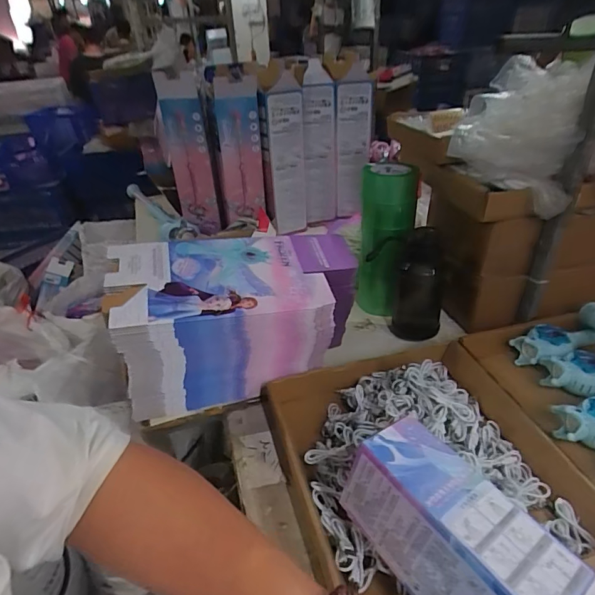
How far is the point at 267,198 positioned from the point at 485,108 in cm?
70.8

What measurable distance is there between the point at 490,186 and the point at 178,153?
0.878 m

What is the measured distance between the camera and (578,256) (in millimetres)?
867

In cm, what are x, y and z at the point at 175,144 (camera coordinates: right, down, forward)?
(-35.0, -43.8, 123.8)

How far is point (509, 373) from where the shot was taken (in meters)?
0.847

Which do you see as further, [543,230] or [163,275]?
[543,230]

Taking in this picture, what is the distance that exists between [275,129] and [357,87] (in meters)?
0.322

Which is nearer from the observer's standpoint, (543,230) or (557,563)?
(557,563)

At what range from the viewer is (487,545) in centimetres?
38.7

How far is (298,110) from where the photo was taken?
1.214 m

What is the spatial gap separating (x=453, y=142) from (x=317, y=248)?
28.6 centimetres

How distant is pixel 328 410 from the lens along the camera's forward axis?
76.2 cm

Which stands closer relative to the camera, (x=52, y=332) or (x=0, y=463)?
(x=0, y=463)

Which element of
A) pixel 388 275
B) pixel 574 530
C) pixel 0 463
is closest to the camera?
pixel 0 463

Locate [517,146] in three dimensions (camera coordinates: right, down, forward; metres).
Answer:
(0.358, -0.247, 0.703)

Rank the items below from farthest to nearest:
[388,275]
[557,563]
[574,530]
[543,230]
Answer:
[388,275]
[543,230]
[574,530]
[557,563]

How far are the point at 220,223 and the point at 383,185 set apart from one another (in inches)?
24.96

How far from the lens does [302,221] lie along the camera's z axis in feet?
4.569

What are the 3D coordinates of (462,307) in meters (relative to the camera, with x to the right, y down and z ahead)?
(0.400, 0.024, 1.047)

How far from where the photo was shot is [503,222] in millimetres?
764

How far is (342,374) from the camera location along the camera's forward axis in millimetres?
775

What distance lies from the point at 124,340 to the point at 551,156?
2.422 feet

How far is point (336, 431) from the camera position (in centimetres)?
68.8
